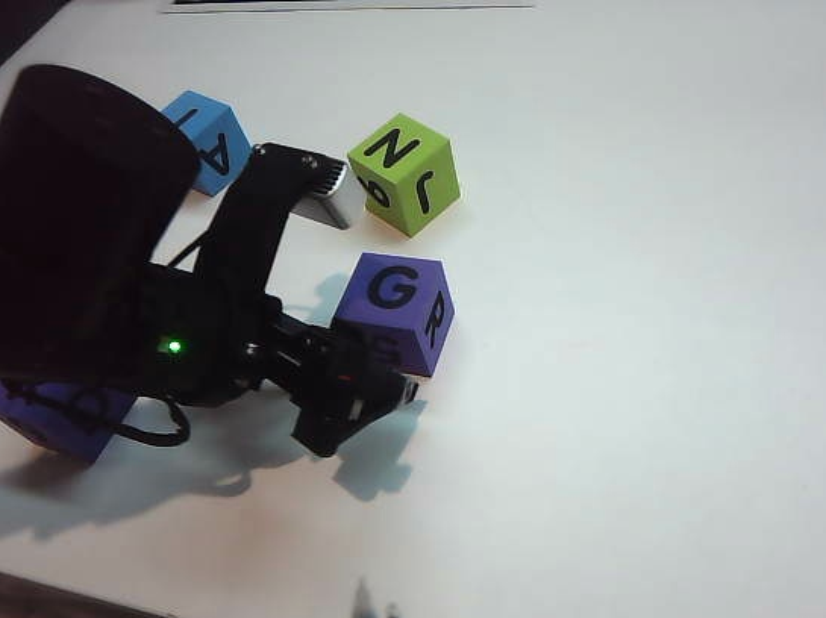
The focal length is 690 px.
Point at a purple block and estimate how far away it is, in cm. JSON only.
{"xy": [396, 302], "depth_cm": 38.9}
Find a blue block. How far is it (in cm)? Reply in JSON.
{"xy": [211, 124], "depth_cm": 51.1}
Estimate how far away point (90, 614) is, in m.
0.397
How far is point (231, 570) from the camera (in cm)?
37.2
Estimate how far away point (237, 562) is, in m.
0.374
